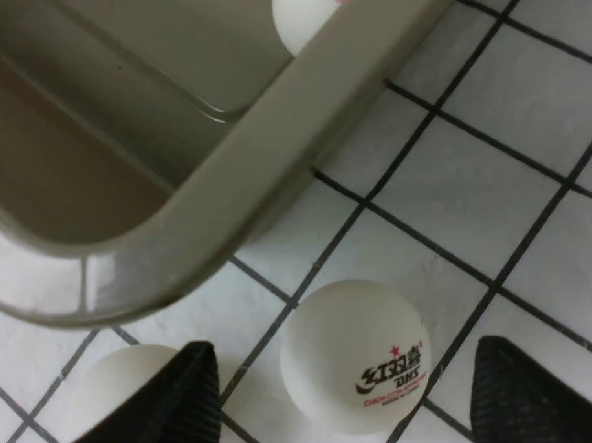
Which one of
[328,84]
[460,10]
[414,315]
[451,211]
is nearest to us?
[328,84]

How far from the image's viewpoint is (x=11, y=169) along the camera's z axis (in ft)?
0.443

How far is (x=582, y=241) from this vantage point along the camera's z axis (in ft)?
0.556

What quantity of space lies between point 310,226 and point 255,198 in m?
0.091

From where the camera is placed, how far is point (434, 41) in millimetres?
201

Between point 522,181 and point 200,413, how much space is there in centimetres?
12.4

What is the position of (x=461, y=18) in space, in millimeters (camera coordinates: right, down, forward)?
(57, -70, 201)

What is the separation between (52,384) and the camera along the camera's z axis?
19.2cm

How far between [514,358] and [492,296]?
2.81 inches

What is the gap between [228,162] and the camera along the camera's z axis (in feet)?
0.331

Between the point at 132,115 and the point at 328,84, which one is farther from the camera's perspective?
the point at 132,115

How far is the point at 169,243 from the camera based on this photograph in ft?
0.328

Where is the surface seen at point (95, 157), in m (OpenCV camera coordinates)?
(-0.068, -0.022, 0.204)

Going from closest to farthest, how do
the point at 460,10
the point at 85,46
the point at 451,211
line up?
the point at 451,211, the point at 460,10, the point at 85,46

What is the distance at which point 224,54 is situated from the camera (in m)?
0.214

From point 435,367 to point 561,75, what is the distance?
102mm

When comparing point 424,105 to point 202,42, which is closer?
point 424,105

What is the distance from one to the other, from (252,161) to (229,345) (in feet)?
0.320

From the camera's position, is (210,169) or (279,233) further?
(279,233)

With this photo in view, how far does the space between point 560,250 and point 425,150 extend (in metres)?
0.052

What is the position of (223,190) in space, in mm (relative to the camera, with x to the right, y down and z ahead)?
(-12, -5, 100)

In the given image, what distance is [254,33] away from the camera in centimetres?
21.4

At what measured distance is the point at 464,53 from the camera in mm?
197
